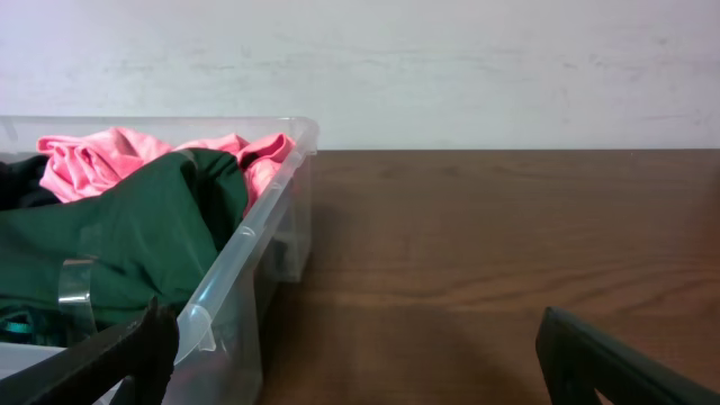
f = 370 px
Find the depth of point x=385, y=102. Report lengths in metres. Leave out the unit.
0.57
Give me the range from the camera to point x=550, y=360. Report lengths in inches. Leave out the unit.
4
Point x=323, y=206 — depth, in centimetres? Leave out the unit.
47
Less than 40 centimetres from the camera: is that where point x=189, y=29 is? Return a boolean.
False
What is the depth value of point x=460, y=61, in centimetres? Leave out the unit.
53
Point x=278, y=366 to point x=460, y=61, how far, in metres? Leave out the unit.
0.46
